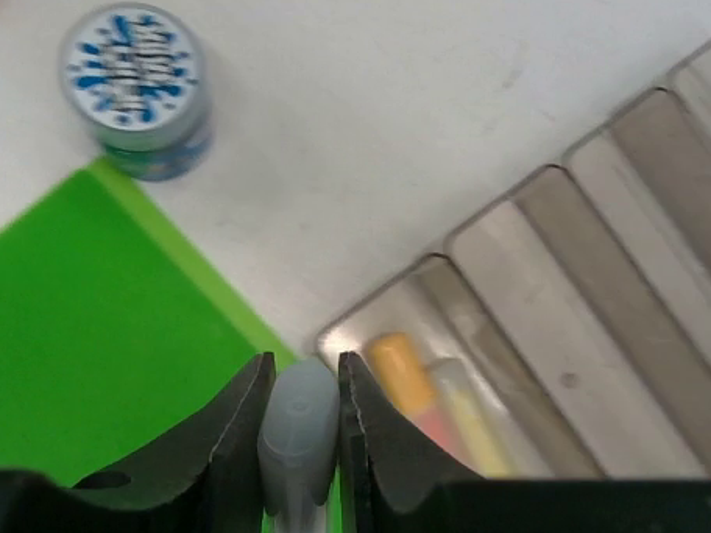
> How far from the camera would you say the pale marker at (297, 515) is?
~120 mm
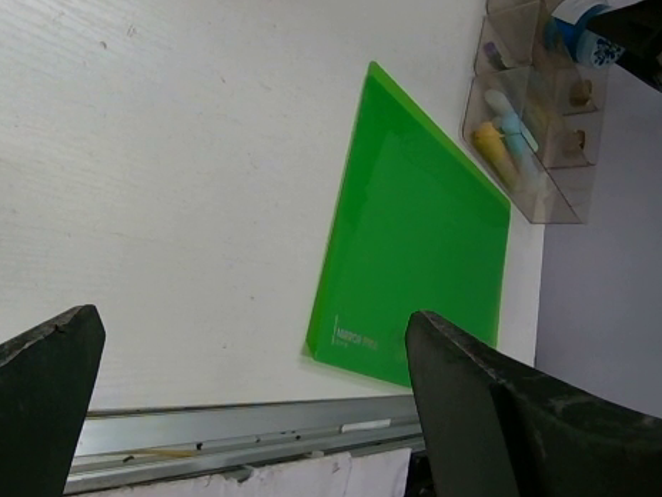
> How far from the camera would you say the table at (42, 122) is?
~256 mm
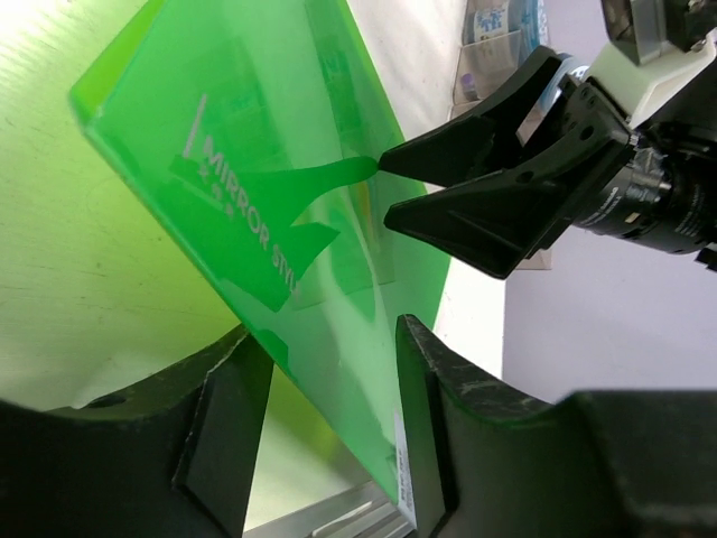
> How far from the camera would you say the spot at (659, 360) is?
~568 mm
